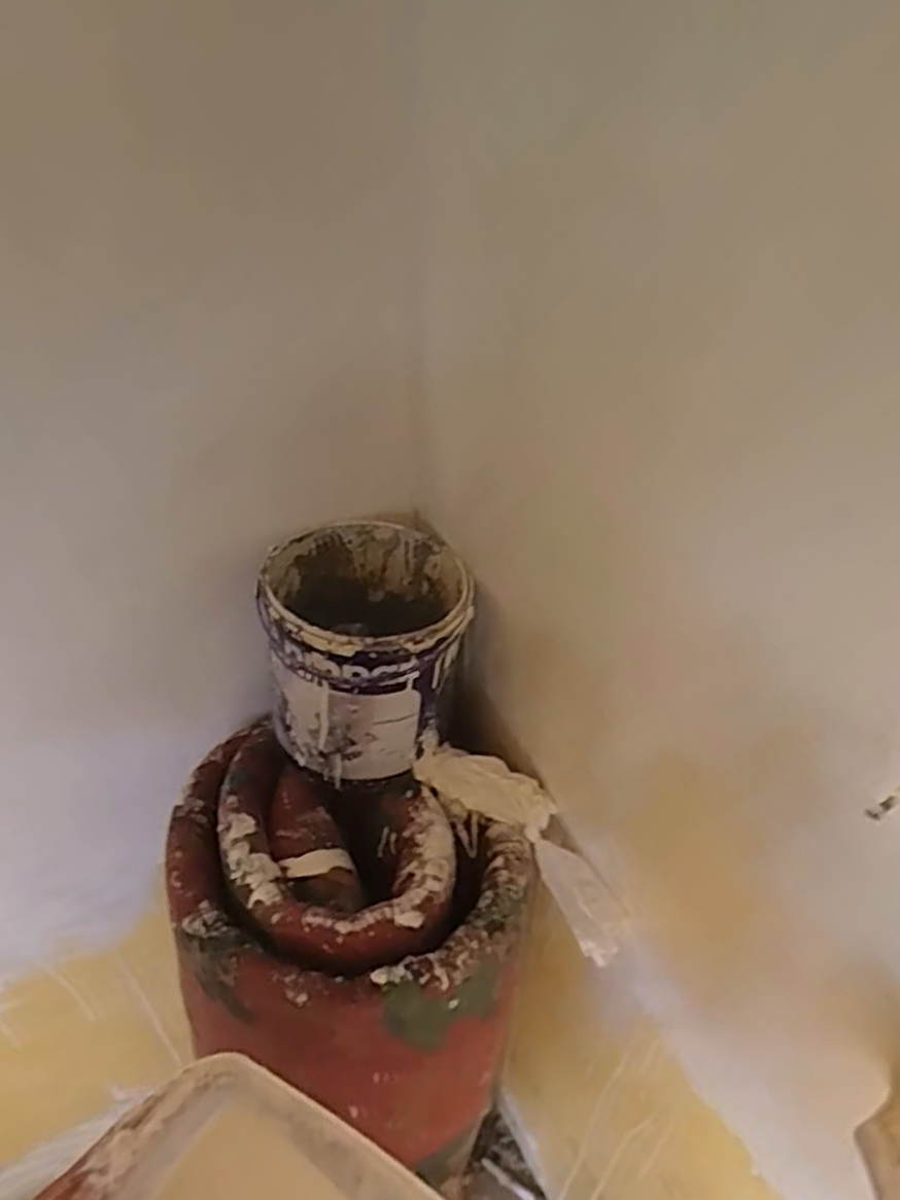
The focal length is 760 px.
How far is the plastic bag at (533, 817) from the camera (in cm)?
67.8
